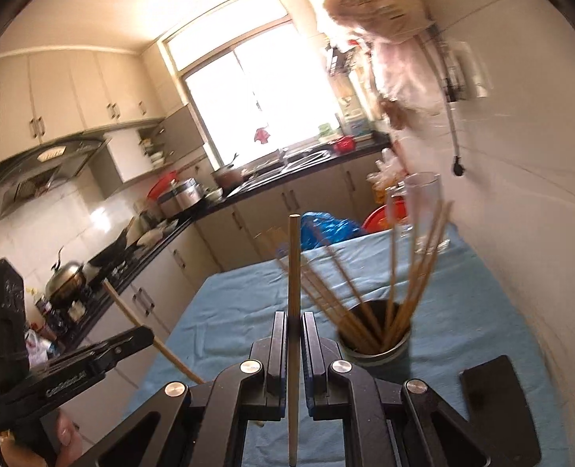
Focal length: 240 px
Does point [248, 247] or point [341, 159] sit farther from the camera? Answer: Point [248, 247].
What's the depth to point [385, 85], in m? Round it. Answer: 0.5 m.
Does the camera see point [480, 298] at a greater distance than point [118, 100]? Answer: Nope.
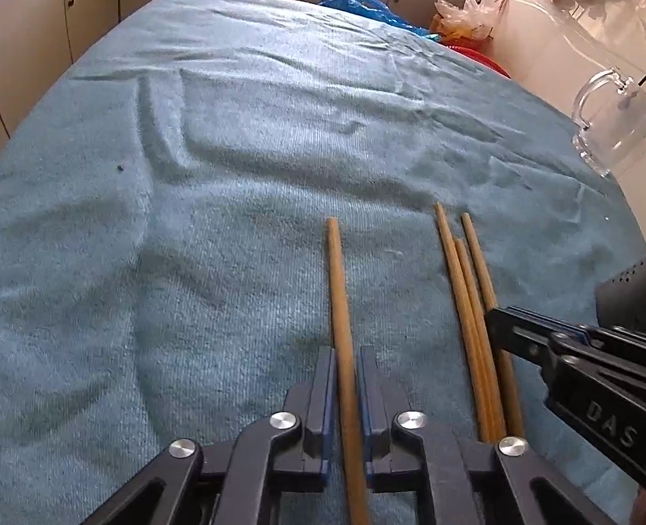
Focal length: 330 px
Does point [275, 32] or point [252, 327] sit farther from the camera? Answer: Point [275, 32].
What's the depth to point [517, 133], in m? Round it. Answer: 0.3 m.
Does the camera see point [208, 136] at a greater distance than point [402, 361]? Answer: Yep.
